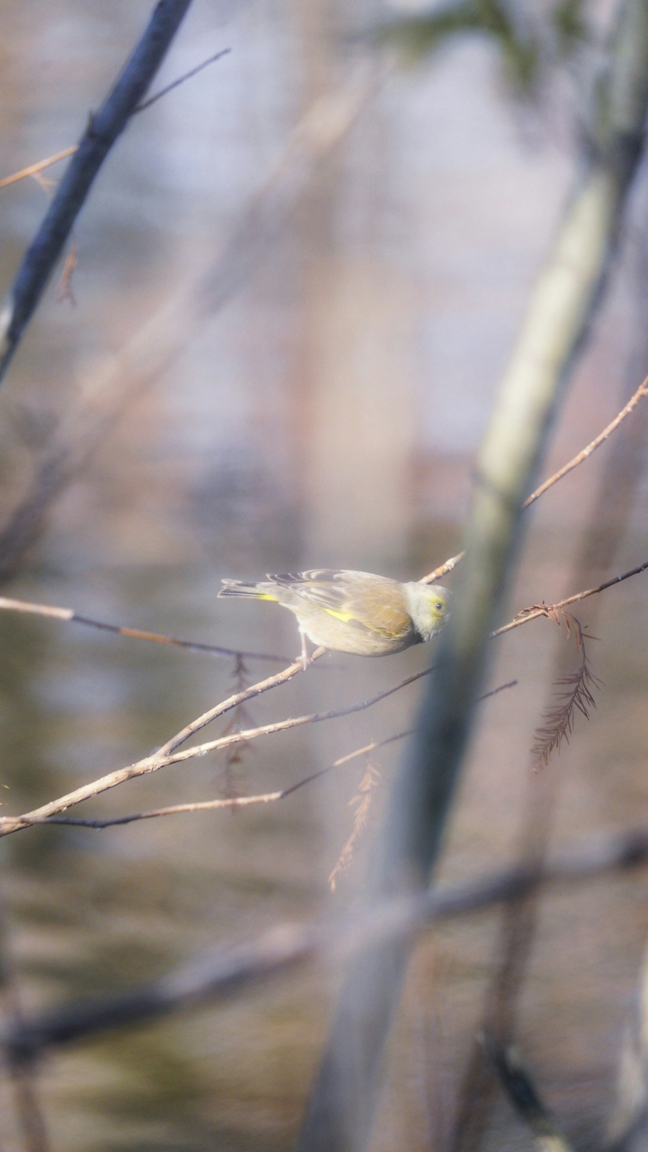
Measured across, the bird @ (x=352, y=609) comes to 1.8 inches.
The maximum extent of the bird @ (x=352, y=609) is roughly 5.1 inches.
